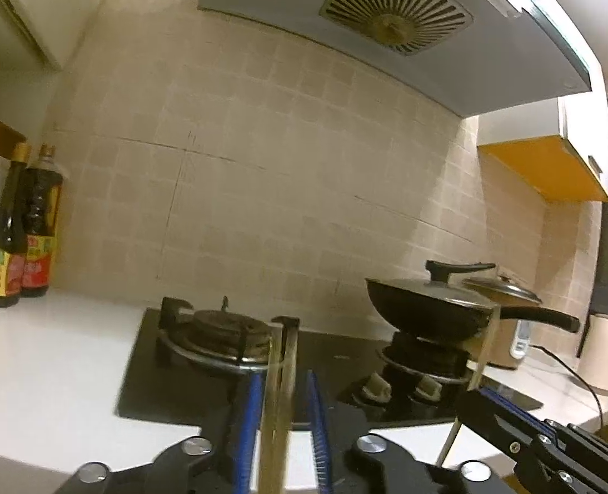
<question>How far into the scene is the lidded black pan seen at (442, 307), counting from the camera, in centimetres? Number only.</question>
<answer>56.2</answer>
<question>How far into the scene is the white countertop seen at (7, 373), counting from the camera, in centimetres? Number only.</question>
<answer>23.4</answer>
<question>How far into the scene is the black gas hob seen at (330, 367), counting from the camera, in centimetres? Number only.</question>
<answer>53.6</answer>
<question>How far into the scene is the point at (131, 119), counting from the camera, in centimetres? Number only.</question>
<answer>67.9</answer>
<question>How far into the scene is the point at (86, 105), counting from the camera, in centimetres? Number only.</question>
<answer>63.5</answer>
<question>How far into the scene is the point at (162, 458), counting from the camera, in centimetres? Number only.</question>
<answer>6.3</answer>
